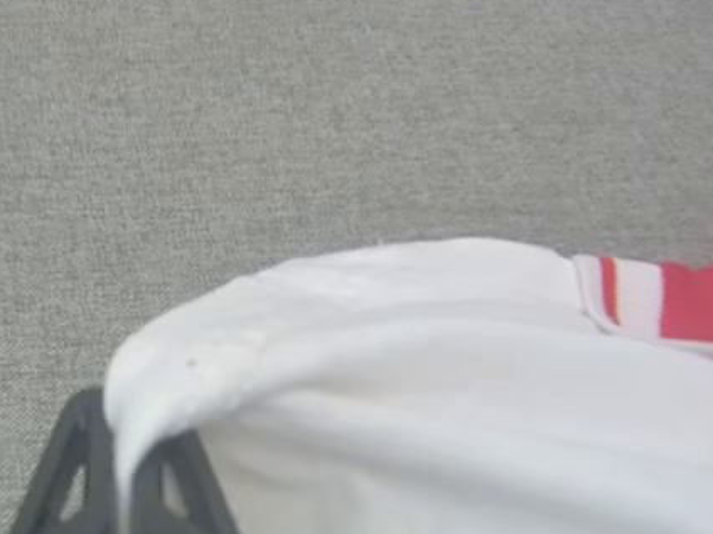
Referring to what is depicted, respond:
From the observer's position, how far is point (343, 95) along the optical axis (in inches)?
8.91

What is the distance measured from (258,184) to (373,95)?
4.7 cm

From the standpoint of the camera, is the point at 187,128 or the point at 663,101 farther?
the point at 663,101

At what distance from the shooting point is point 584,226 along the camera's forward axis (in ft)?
0.718

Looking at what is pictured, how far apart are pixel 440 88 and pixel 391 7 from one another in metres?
0.035

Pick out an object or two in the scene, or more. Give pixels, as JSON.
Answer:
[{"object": "white sleeve", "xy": [513, 496]}]

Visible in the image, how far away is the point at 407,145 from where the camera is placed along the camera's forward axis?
0.221m

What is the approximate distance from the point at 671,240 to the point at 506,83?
0.198ft

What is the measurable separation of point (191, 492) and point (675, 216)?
17.6 cm

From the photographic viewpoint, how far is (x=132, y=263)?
6.94 inches

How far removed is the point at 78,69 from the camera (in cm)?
20.9

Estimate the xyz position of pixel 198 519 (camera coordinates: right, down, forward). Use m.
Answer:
(-0.016, 0.026, 0.082)

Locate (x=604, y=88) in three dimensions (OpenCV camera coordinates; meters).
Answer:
(0.066, -0.049, 0.255)

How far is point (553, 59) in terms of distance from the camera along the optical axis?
10.14 inches

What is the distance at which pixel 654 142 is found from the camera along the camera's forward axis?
0.804 ft

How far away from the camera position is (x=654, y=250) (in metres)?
0.220

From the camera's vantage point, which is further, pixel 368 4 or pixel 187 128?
pixel 368 4
